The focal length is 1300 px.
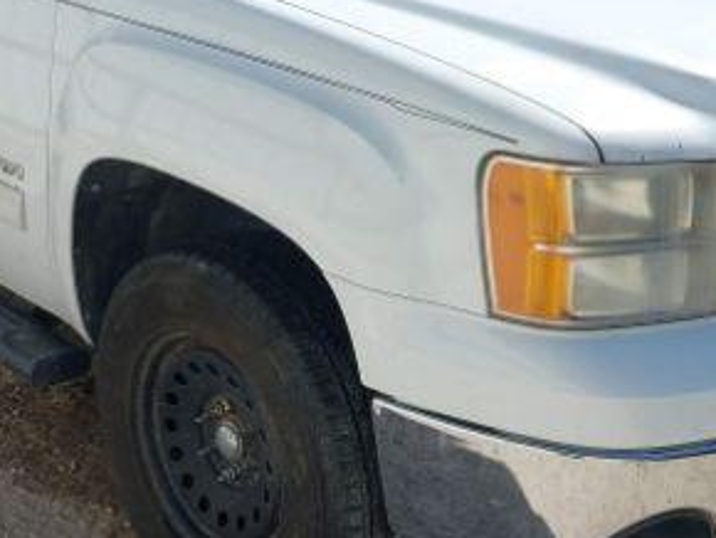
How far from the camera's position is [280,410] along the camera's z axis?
8.11ft

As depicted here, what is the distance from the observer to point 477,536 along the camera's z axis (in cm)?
224

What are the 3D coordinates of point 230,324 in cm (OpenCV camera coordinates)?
(-25, 11, 252)

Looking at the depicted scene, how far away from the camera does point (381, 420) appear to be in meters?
2.28

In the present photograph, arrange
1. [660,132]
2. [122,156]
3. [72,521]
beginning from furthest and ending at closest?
1. [72,521]
2. [122,156]
3. [660,132]

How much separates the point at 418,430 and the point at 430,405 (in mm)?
54

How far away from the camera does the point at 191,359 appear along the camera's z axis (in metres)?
2.75

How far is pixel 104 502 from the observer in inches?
132

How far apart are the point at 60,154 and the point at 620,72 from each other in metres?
1.28

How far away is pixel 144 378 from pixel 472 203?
106cm

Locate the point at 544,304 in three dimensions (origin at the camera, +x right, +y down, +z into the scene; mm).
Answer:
(294, 56, 2083)

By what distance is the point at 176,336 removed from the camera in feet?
8.96

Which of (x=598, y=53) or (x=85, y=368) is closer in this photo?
(x=598, y=53)

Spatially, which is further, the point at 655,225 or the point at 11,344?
the point at 11,344

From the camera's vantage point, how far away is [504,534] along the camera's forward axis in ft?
7.27

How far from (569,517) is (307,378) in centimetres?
54

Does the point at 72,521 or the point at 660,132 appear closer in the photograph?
the point at 660,132

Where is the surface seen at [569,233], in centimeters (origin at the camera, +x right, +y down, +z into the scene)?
(33, -6, 206)

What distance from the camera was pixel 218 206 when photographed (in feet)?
8.91

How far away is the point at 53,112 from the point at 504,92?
1185 mm

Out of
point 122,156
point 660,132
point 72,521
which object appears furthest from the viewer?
point 72,521

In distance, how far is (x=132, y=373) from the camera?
9.38 ft

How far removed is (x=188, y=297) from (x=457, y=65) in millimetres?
786
